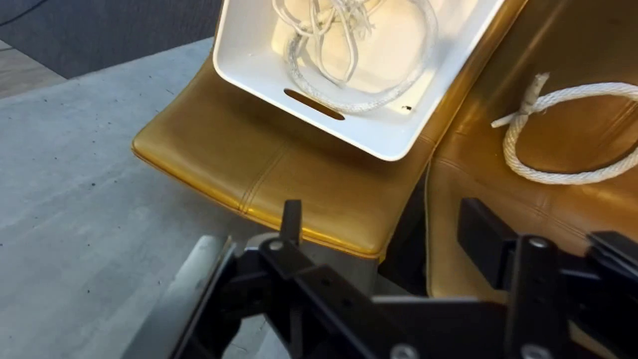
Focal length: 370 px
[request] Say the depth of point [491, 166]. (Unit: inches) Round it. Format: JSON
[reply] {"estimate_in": 24}
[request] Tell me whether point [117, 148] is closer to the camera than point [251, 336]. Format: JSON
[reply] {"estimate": false}
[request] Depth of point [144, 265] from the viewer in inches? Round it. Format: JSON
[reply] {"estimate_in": 19}
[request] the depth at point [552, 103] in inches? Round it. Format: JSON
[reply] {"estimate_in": 21}
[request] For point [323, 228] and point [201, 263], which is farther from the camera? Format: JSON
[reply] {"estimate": "point [323, 228]"}
